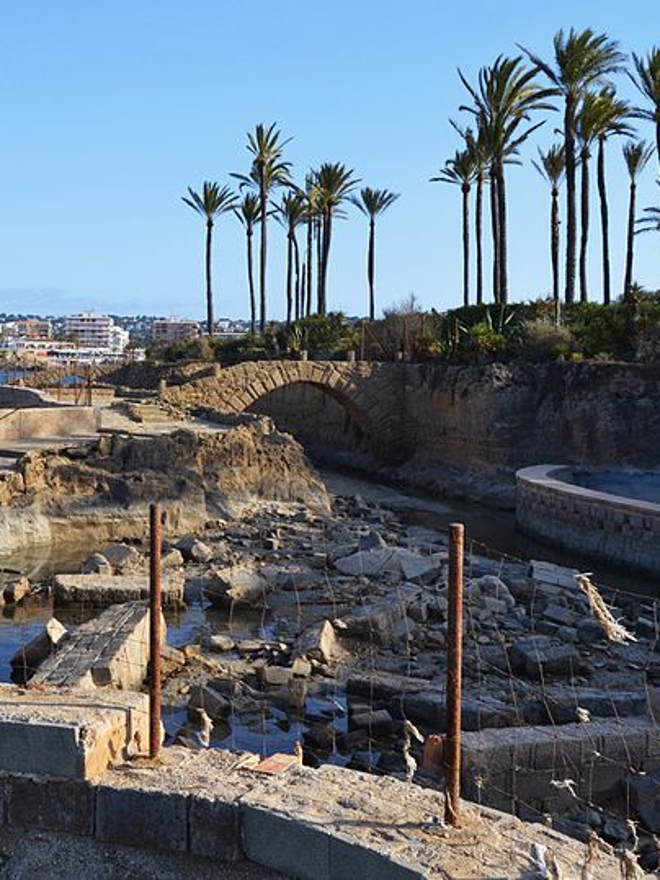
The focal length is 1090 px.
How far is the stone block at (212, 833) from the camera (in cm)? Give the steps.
Edges: (215, 799), (215, 860)
Actual size ≈ 30.1 cm
Size in pixels = 860 − 799 = 61 px
Depth = focal length × actual size / size in pixels = 1090 × 30.1 / 61 = 537.9 cm
